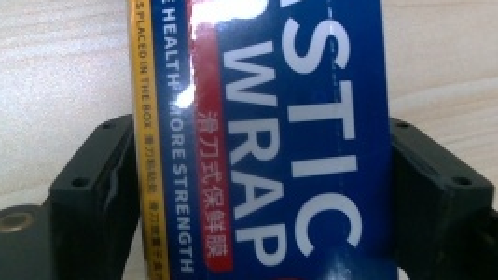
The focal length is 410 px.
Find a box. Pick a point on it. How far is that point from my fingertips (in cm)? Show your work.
Where the fingertips would meet: at (245, 144), depth ≈ 11.4 cm
Box: at (262, 114), depth ≈ 7.4 cm
Forward = object depth − fingertip depth = 7.4 − 11.4 = -4.0 cm
Right of the fingertips ≈ 0.0 cm
Down from the fingertips ≈ -0.8 cm
Total distance = √(forward² + right² + down²) = √((-4.0)² + 0.0² + (-0.8)²) = 4.1 cm
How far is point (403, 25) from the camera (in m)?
0.14
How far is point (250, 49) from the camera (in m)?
0.07
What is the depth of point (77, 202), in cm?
6.9
